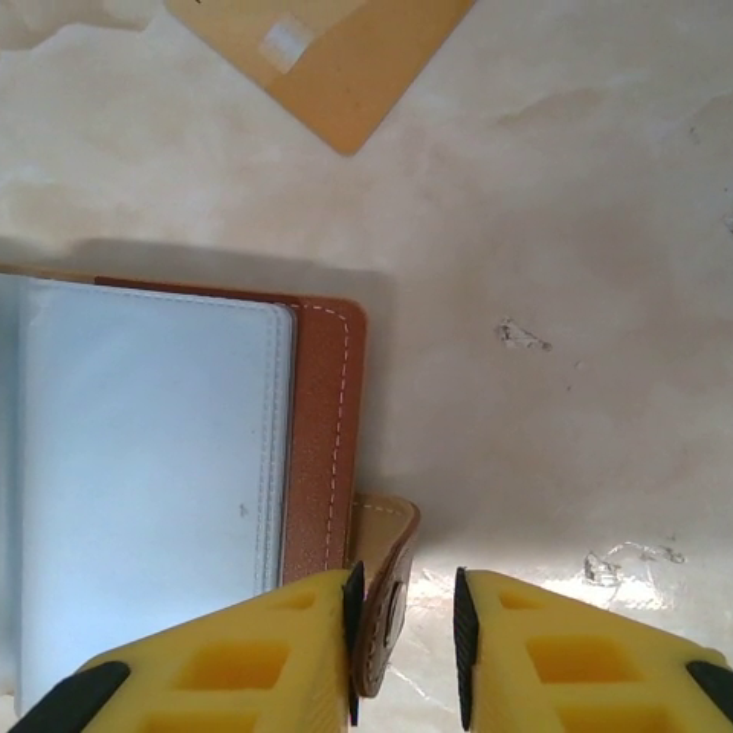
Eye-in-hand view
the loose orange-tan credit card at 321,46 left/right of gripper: left
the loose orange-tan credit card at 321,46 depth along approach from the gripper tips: 2.9 in
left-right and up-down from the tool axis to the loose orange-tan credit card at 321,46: 0.7 in to the left / 3.1 in up
